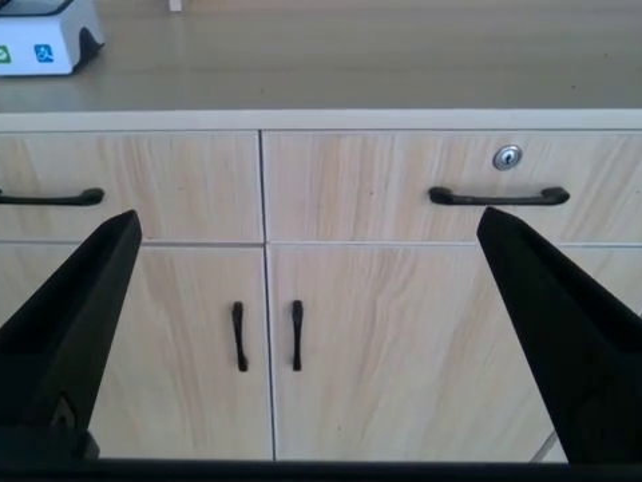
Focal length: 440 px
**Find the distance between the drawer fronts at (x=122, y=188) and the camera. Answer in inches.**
16.3 in

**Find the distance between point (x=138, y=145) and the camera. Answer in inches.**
15.1 in

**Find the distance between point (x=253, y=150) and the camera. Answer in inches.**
15.6 in

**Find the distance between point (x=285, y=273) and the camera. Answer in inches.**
19.6 in

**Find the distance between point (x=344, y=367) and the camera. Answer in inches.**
23.8 in

